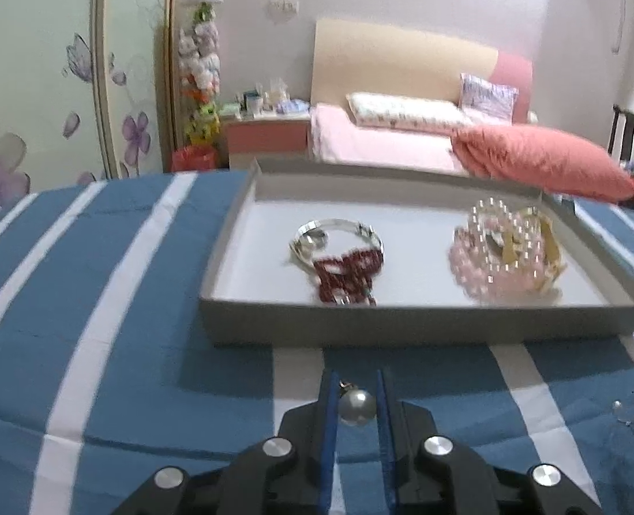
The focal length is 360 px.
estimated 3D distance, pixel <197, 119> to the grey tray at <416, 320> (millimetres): 2027
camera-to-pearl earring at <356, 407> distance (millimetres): 107
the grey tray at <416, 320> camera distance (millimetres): 179
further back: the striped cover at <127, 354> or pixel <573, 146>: pixel <573, 146>
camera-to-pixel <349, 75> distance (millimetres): 1922
